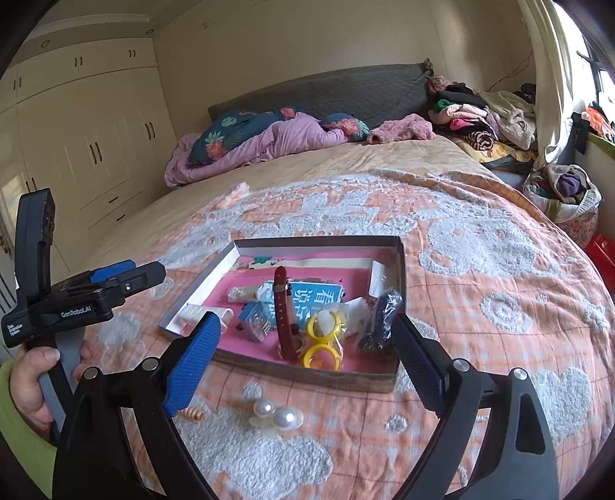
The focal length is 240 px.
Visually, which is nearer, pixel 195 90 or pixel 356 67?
pixel 356 67

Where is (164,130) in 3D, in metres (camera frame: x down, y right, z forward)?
(-1.489, -1.724, 2.217)

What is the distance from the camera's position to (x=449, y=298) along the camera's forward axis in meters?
0.252

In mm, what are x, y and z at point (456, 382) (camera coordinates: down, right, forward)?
(45, 52, 60)

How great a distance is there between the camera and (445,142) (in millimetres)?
1020

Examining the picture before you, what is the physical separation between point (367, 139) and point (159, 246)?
48.03 inches

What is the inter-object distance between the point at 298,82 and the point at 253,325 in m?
2.152

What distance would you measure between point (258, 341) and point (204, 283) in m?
0.158

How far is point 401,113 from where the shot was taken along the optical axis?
5.077ft

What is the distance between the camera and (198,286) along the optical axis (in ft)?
1.156

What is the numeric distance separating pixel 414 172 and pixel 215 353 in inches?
29.44

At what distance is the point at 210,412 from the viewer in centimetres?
19.8

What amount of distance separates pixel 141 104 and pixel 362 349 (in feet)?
10.117

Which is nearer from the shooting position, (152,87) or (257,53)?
(257,53)

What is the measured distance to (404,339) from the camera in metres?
0.096

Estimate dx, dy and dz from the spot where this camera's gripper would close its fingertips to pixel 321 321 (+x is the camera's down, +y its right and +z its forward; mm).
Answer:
(36, 16, 112)

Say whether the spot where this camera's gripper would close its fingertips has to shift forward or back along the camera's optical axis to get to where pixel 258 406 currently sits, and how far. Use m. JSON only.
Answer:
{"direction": "forward", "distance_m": 0.050}

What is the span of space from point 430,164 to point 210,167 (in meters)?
1.350

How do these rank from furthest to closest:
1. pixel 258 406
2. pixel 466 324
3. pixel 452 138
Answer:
pixel 452 138, pixel 466 324, pixel 258 406

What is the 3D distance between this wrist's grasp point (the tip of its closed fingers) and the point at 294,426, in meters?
0.119

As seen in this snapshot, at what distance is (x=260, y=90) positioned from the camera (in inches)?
72.66

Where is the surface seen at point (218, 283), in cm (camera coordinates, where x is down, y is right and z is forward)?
(5.3, -15.2, 39.3)

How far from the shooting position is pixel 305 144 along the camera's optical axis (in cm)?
137.3

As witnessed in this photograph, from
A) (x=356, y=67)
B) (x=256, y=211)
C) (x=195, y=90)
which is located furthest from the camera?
(x=195, y=90)

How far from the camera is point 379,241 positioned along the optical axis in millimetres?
350

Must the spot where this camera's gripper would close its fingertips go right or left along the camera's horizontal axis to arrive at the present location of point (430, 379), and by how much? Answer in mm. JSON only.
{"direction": "right", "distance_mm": 45}
